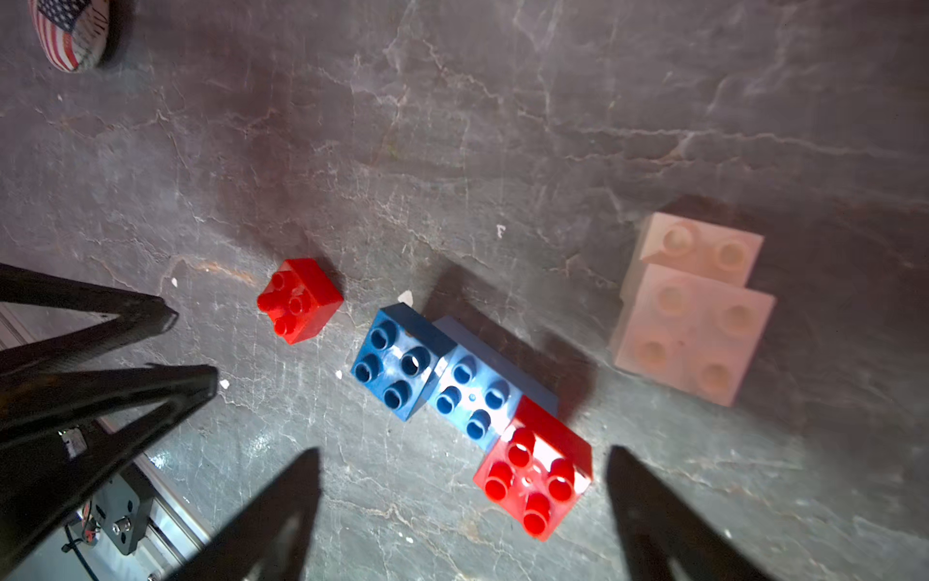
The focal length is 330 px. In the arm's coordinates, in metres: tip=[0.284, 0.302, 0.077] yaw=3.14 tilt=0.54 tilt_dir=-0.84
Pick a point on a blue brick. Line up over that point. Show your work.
Blue brick: pixel (479, 392)
Where the gripper would land: (499, 409)
Offset right in the picture ≈ -0.010 m
Offset up in the picture ≈ 0.005 m
Picture right, in the arm's axes = (cos(yaw), sin(yaw)) = (cos(3.14), sin(3.14)) = (-1.000, 0.002)
Picture up, in the arm's axes = (-sin(yaw), cos(yaw)) = (-0.002, -1.000)
Move = offset right * picture right + offset up * picture up = -0.010 * (-1.000, 0.002) + 0.005 * (-0.002, -1.000) = (0.010, -0.005) m
New position = tip + move = (0.284, 0.302) + (0.010, -0.005) = (0.294, 0.297) m
Distance to move = sqrt(0.010^2 + (-0.005)^2) = 0.011 m
Lined up before the move (within 0.02 m)? 0.011 < 0.02, so yes
